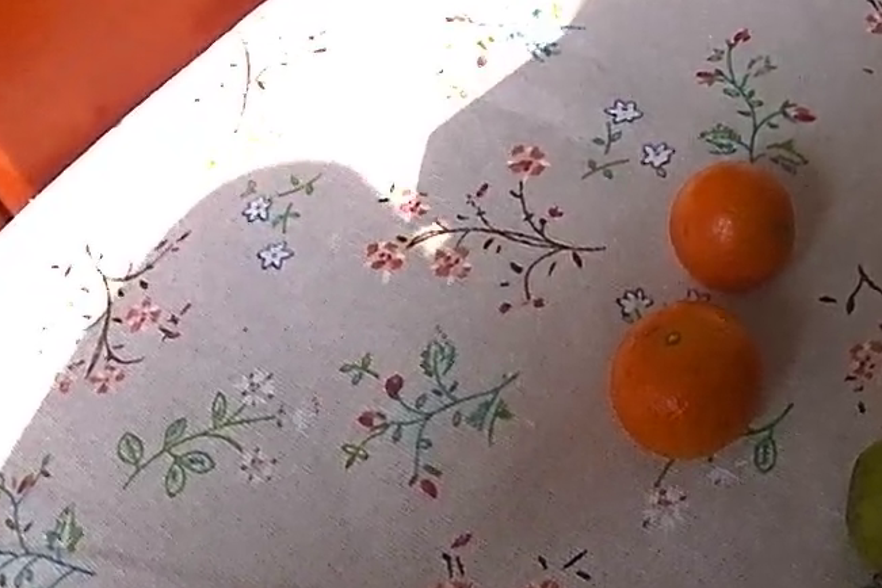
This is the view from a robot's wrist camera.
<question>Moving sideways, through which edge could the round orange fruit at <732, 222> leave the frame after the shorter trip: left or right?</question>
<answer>Right</answer>
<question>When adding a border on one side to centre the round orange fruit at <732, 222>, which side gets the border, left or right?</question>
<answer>Right</answer>
